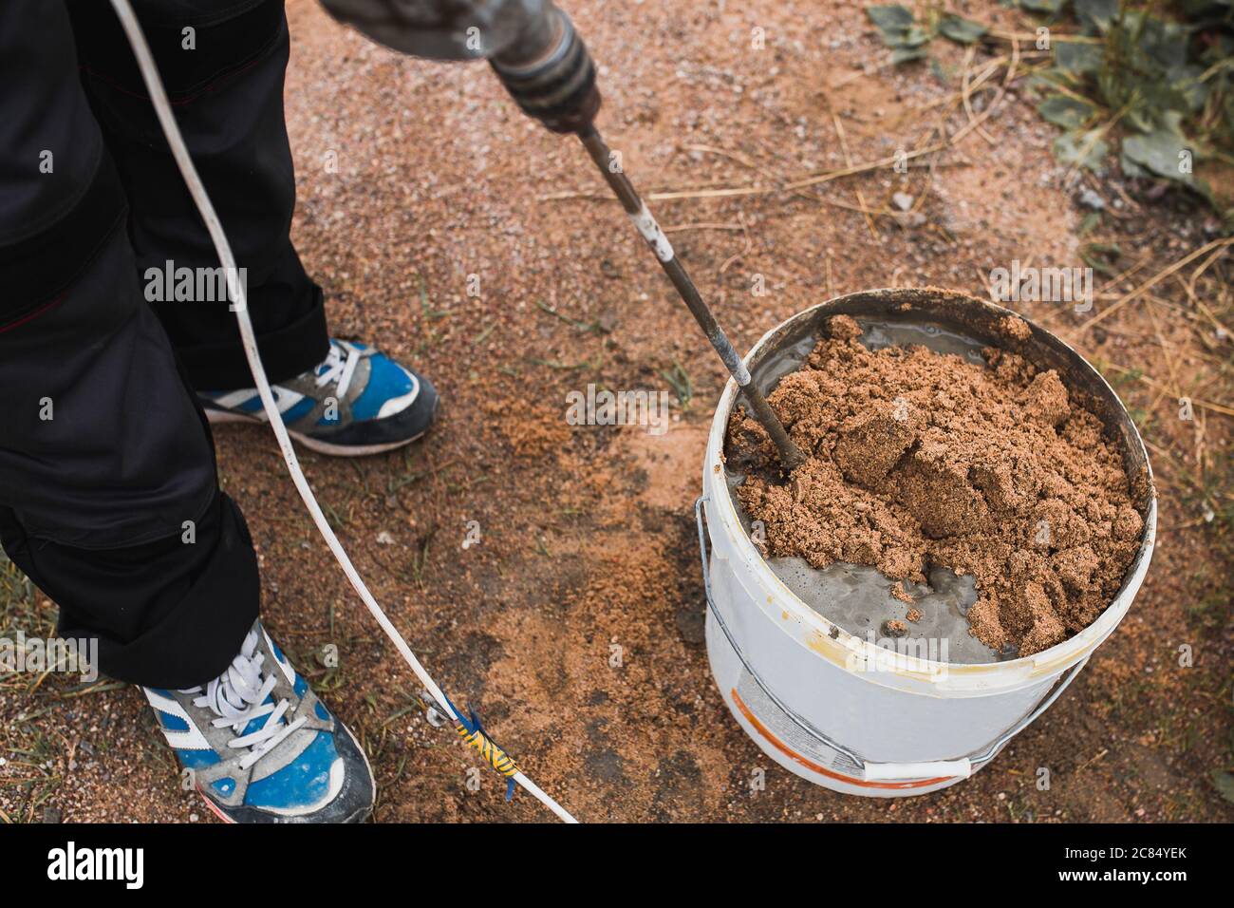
Can I get the width of the white plastic bucket? Use a full sentence.
Answer:
To fit around the white plastic bucket, the fingers should spread 29.2 centimeters.
how wide would u say the bucket handle is
Use a full sentence.
Answer:
From the image, the width of the bucket handle is estimated at 26.1 centimeters.
How wide do my fingers need to spread to hold the sneaker @ (340, 403)? Use a full sentence.
Answer:
The true width of the sneaker @ (340, 403) is 10.7 centimeters.
check: width of the bucket rim < 17 centimeters?
Answer:
No.
Determine whether the metal mixing shaft is wider than 3 centimeters.
Answer:
No.
